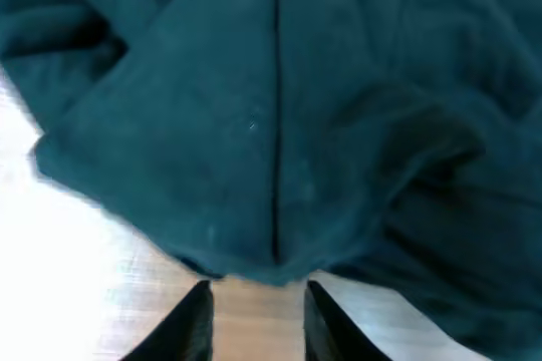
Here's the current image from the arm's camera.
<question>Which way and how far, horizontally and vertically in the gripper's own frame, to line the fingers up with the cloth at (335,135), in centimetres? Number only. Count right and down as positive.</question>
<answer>+2.8, -3.4</answer>
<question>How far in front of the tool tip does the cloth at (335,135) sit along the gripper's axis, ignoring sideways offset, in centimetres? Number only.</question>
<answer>4.4</answer>
